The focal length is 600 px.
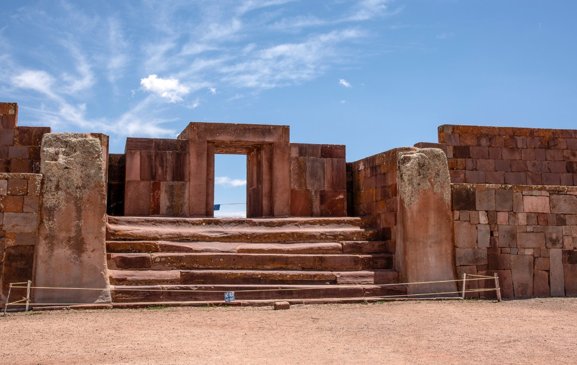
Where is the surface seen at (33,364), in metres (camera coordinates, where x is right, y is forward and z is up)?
(-2.39, 5.63, -1.71)

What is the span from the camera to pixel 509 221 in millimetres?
11125

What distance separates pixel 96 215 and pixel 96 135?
319 cm

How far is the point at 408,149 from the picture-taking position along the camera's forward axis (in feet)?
38.4

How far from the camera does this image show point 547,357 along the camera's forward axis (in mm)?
6168

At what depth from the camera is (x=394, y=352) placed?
246 inches

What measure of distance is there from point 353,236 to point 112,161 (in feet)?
18.3

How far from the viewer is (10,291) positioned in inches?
352

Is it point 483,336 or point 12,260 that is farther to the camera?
point 12,260

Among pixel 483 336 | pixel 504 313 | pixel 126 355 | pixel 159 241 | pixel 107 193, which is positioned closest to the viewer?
pixel 126 355

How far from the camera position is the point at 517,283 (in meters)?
11.0

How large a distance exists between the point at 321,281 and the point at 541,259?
428 cm

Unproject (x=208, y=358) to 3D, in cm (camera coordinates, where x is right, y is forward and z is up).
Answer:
(-78, 584, -172)

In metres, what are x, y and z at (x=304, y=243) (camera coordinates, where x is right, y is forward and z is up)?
(0.31, 11.22, -1.15)

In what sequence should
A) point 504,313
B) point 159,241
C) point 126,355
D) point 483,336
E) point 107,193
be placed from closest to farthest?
point 126,355 < point 483,336 < point 504,313 < point 159,241 < point 107,193

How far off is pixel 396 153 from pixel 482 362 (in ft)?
21.1

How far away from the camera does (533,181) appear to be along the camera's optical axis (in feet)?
50.8

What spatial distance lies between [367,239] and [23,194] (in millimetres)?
6199

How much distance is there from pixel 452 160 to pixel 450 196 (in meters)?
4.42

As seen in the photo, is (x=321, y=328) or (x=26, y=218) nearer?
(x=321, y=328)

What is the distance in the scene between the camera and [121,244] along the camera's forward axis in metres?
10.2

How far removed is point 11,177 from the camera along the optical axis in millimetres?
9258

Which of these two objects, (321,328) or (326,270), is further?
(326,270)
